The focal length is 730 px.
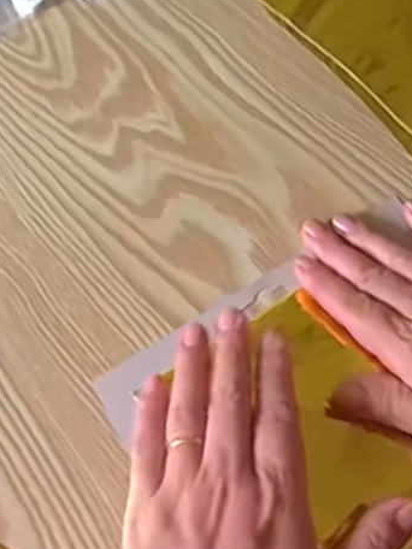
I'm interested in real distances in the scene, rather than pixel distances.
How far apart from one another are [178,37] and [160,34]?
13mm

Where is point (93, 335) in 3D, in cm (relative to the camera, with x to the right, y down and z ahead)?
(-5.8, 3.1, 39.6)

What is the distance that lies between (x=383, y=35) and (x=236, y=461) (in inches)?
11.40

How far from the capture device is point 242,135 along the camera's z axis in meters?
0.44

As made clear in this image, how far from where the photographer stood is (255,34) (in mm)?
469

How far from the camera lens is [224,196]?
1.382 feet

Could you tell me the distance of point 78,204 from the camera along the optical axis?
16.97 inches

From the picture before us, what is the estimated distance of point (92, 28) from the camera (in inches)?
19.14

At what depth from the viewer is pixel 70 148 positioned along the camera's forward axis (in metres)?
0.45

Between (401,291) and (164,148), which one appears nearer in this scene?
(401,291)

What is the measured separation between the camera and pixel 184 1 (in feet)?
1.60

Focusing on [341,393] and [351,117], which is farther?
[351,117]

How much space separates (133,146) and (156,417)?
178mm

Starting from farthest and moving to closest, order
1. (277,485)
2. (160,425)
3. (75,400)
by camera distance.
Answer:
(75,400) > (160,425) > (277,485)

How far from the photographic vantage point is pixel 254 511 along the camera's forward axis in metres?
0.30

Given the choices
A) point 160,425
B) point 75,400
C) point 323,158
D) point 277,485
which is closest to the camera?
point 277,485

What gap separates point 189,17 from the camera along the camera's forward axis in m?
0.48

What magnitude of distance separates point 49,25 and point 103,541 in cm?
32.5

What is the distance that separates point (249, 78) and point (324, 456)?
0.23 metres

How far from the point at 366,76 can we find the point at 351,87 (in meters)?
0.01

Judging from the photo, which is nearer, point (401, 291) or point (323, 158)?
point (401, 291)

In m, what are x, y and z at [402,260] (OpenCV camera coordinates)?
(0.101, -0.007, 0.372)

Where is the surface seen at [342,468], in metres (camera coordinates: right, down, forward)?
(0.064, 0.090, 0.351)
